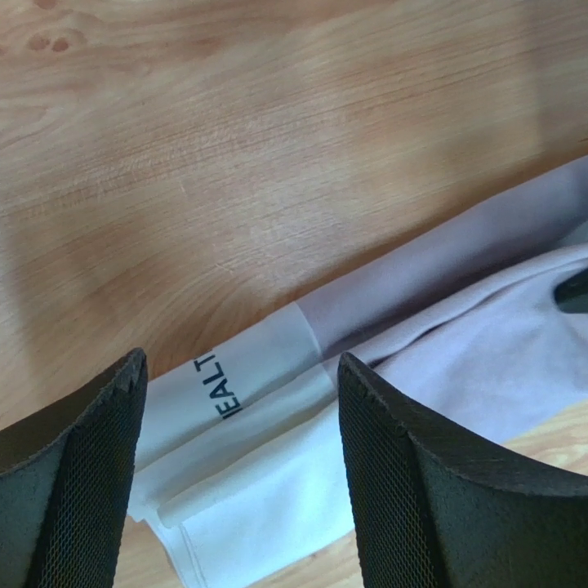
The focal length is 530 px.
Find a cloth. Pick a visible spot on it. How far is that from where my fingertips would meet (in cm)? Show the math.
Where the fingertips would meet: pixel (240, 367), depth ≈ 14.9 cm
Cloth: pixel (441, 313), depth ≈ 16.5 cm
Forward = object depth − fingertip depth = 16.5 − 14.9 = 1.6 cm
Right of the fingertips ≈ 6.2 cm
Down from the fingertips ≈ -1.5 cm
Straight-line distance = √(forward² + right² + down²) = √(1.6² + 6.2² + (-1.5)²) = 6.6 cm
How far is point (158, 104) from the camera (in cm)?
14.9
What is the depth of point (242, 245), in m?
0.164
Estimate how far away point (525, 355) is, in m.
0.176
